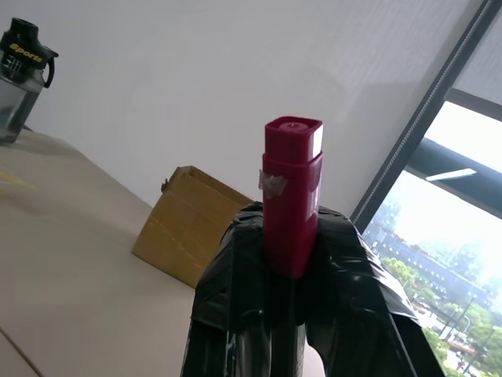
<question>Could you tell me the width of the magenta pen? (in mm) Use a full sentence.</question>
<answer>The physical width of the magenta pen comes out to 11 millimetres.</answer>
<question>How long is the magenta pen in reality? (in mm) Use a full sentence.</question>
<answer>In the real world, the longest dimension of the magenta pen is about 34 millimetres.</answer>
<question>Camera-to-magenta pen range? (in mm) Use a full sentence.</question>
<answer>The scene depth at the magenta pen is 59 millimetres.</answer>
